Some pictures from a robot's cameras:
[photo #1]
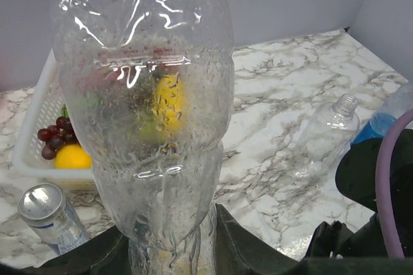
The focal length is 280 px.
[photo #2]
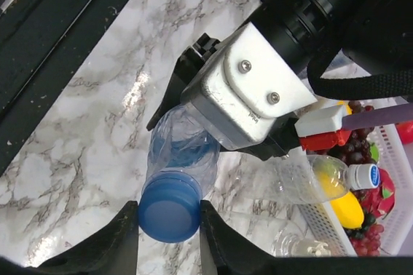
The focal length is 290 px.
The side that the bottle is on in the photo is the right.
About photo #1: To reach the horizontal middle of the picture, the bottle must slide left.
